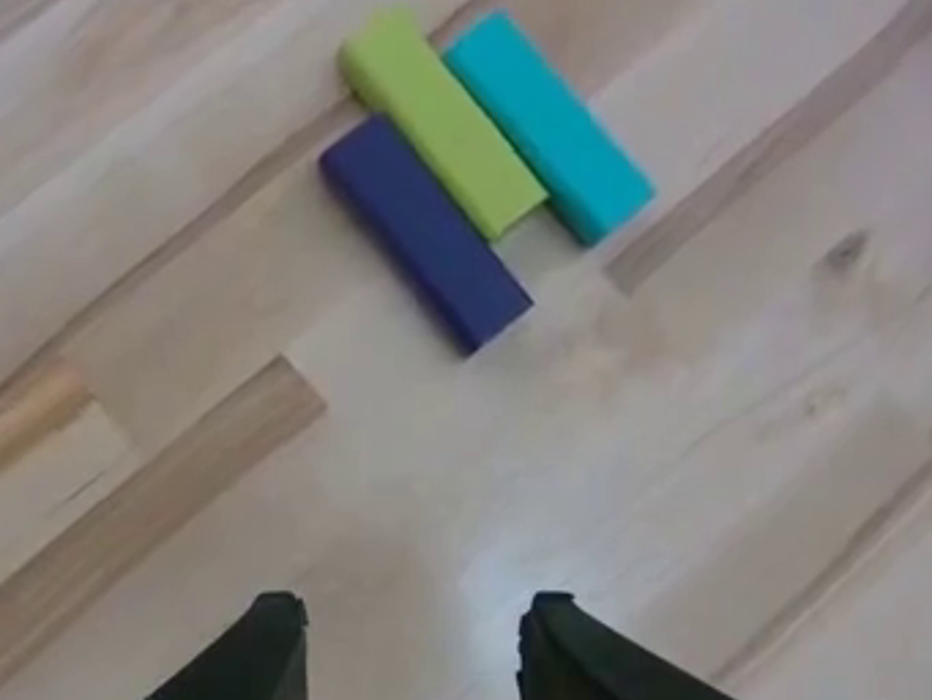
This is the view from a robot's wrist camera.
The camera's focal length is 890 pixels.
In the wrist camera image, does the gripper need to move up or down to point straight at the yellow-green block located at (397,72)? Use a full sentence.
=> In the camera picture, the jaws need to travel toward the yellow-green block located at (397,72) by going up.
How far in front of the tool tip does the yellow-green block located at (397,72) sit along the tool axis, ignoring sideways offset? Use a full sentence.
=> Looking down the gripper's axis, the fingertips are behind the yellow-green block located at (397,72) by 7.8 in.
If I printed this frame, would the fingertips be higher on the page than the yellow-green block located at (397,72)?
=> No.
